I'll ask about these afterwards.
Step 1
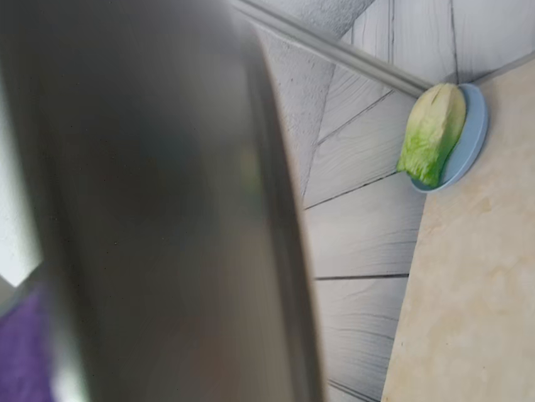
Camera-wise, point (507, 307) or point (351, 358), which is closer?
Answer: It looks like point (507, 307) is nearer.
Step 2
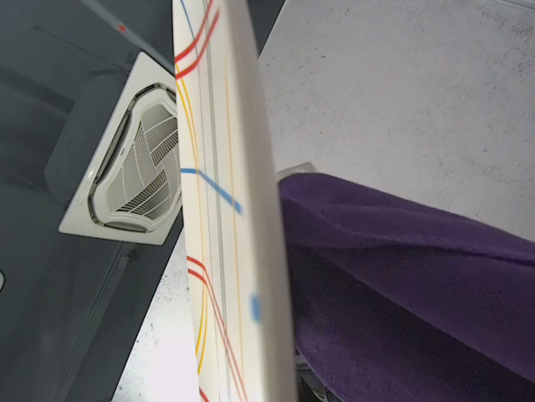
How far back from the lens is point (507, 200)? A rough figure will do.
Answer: Looks like 631 millimeters.
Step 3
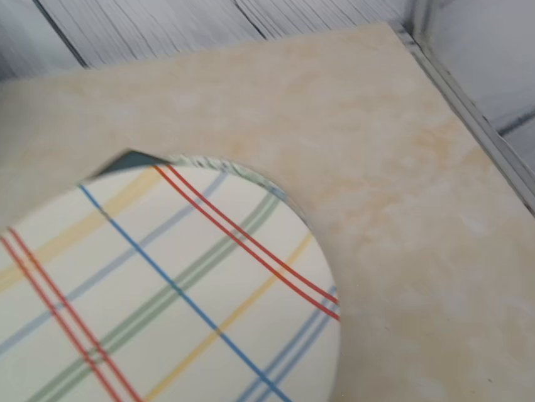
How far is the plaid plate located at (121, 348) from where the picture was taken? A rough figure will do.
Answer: 277 millimeters or so.
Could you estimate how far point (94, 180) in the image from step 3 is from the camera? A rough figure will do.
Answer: Estimated at 353 millimeters.
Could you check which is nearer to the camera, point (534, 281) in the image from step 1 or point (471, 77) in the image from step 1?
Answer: That would be point (534, 281) in the image from step 1.
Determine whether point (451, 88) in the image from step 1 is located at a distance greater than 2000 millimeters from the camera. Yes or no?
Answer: no
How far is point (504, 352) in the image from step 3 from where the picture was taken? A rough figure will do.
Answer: 269 millimeters.
